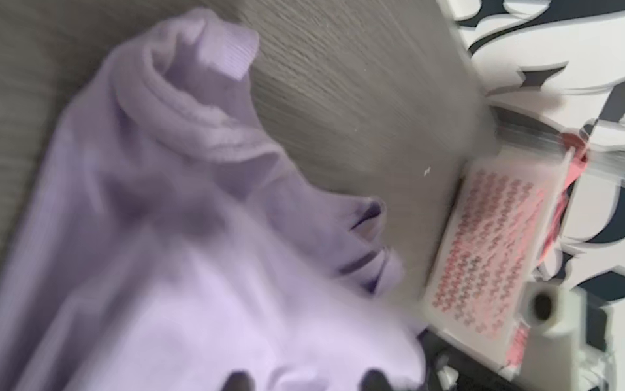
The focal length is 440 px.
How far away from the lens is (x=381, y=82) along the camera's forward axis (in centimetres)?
27.5

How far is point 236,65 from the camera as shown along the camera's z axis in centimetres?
14.6

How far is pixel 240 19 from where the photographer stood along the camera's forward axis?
15.6 cm

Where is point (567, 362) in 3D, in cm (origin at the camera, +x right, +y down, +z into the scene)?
(14.4, 8.7, 26.3)

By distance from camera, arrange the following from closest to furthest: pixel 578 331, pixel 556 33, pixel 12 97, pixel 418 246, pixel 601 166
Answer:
1. pixel 12 97
2. pixel 578 331
3. pixel 556 33
4. pixel 418 246
5. pixel 601 166

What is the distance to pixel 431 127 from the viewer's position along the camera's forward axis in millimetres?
394

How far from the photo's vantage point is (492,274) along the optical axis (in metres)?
0.504

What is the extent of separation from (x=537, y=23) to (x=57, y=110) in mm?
410

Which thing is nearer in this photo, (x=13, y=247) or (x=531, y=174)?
(x=13, y=247)

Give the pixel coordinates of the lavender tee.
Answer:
[135, 303]

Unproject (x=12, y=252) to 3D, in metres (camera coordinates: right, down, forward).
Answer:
(-0.079, 0.013, 0.115)

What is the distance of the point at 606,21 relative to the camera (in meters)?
0.353

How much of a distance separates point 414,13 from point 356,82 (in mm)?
78

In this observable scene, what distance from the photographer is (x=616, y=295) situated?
727mm

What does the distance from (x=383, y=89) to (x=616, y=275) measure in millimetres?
653

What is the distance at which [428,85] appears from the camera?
352 millimetres

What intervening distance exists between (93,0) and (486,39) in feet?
1.410
